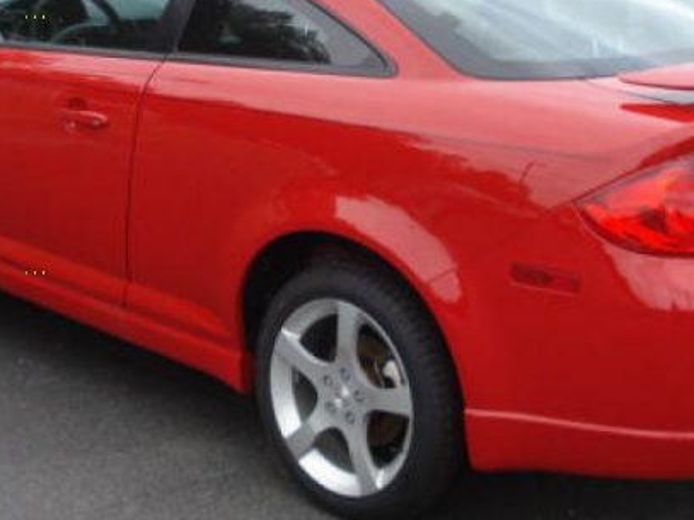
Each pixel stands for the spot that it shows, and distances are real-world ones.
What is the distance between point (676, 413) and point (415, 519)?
82cm

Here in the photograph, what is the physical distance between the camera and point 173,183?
12.8 feet

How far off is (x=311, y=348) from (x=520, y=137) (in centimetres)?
88

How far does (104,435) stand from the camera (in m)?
4.12

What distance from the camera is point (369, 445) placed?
142 inches

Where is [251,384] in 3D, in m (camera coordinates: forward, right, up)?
(3.94, -0.27, -0.35)

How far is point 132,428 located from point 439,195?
140cm

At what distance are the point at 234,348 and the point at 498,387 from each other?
921mm

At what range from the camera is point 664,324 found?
3014 mm

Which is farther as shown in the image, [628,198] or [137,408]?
[137,408]

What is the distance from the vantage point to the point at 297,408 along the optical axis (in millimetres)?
3765

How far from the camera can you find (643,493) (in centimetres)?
387

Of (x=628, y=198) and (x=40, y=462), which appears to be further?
(x=40, y=462)

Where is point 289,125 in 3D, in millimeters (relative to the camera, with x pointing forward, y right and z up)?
(3633, -152, 353)

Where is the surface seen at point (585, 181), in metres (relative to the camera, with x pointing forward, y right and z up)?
(3.09, 0.53, 0.17)

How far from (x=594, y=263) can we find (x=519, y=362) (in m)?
0.31

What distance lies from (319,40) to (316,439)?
3.50 ft

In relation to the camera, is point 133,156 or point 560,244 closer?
point 560,244

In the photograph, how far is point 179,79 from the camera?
155 inches

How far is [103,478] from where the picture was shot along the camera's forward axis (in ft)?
12.6

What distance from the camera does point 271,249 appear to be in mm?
3732
